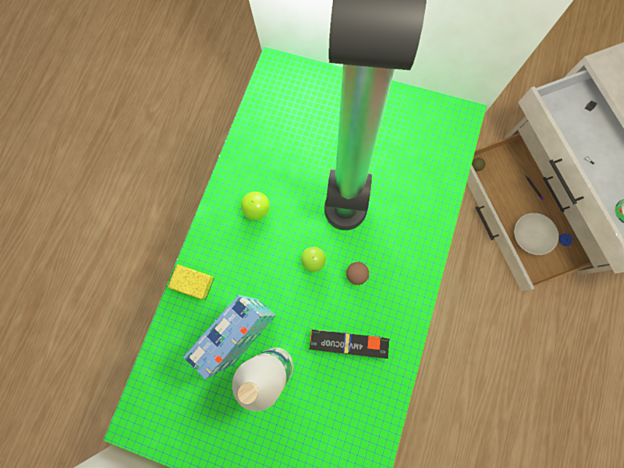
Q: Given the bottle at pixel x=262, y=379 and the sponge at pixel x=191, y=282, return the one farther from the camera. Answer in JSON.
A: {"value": "sponge"}
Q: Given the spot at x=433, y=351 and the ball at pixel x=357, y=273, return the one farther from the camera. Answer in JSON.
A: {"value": "spot at x=433, y=351"}
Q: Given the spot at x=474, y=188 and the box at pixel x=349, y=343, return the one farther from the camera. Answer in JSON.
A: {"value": "spot at x=474, y=188"}
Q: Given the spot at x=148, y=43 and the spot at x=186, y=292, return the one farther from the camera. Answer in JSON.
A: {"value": "spot at x=148, y=43"}
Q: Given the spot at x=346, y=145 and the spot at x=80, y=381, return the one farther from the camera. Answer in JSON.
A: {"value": "spot at x=80, y=381"}
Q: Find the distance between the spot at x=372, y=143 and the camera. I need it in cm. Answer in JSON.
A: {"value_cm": 58.1}
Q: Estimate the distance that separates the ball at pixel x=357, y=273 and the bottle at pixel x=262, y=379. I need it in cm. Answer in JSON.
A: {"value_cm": 34.7}
